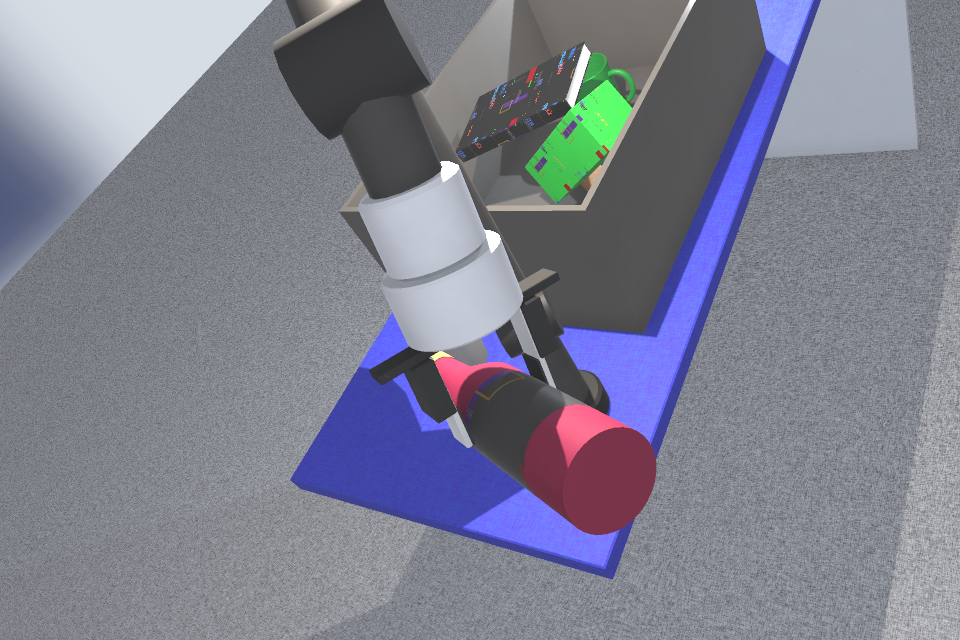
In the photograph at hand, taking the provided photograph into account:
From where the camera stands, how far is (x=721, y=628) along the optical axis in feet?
5.361

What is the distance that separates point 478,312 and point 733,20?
92.4 cm

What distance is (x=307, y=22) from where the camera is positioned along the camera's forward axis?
1.344 ft

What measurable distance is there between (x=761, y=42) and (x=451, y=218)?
1.033 meters

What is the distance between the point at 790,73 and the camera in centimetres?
123.7

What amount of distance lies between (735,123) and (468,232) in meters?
0.891

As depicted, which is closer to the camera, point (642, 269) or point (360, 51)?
point (360, 51)

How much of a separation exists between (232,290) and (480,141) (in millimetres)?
2543

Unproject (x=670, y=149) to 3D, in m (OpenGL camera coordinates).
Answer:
(0.250, 0.224, -1.024)

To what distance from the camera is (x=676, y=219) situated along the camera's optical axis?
3.469 ft

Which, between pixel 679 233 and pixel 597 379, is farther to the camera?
pixel 679 233

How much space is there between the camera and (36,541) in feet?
9.489

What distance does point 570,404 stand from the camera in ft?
1.441

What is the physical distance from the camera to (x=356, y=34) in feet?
1.284

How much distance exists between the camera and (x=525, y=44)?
4.638 feet

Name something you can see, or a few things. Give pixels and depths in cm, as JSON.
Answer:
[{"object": "book", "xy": [525, 103], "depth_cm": 114.3}, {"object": "box", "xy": [579, 142], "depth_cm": 106.0}]

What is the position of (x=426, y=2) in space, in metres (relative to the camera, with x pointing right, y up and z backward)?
(-0.320, 1.896, -4.659)
